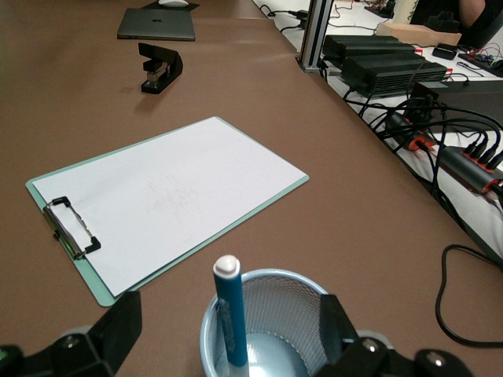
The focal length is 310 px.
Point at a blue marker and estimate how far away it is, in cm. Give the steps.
Pixel: (230, 315)
Edge pixels: (219, 312), (244, 310)
Span in pixels = √((244 − 219)² + (312 − 310)²) = 25 px
Physical span ≈ 1.5 cm
Distance = focal length × physical span / span in pixels = 310 × 1.5 / 25 = 18.6 cm
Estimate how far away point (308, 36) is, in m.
0.77
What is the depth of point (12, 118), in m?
0.49
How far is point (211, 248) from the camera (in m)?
0.34
